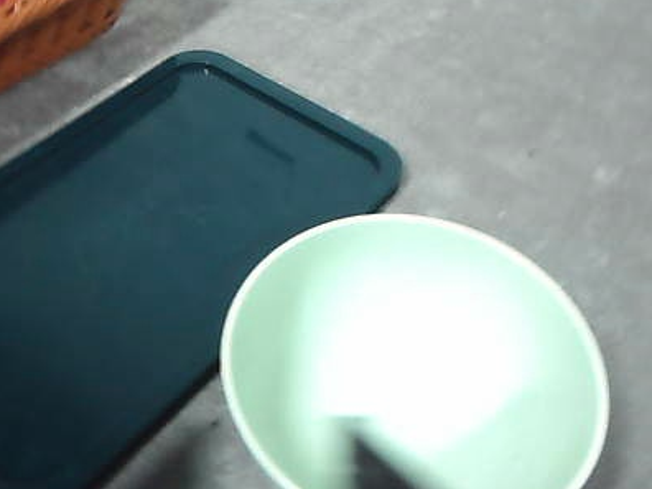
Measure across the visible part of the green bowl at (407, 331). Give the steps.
Real size ≈ 13.6 cm
Edge pixels: (221, 359), (607, 392)
Size in the image = √((607 - 221)² + (392 - 359)²) = 387 px
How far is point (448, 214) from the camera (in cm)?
38.8
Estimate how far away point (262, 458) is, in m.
0.240
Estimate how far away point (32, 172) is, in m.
0.385
